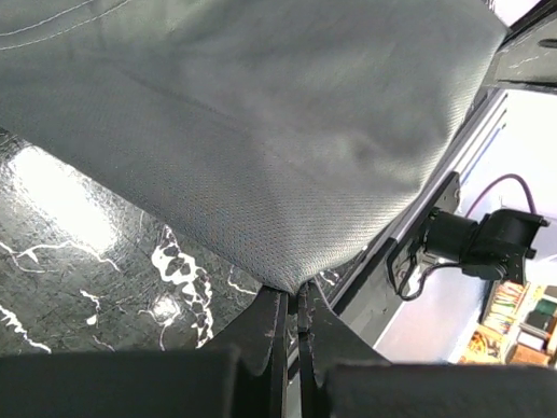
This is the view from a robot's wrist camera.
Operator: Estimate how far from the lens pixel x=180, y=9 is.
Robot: 21.3 cm
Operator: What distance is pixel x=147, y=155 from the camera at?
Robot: 14.7 cm
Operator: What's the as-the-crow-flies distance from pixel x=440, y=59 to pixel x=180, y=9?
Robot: 12.9 cm
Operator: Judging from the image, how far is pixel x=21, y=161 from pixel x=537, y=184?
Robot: 86.4 cm
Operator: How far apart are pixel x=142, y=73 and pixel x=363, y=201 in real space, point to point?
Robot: 10.9 cm
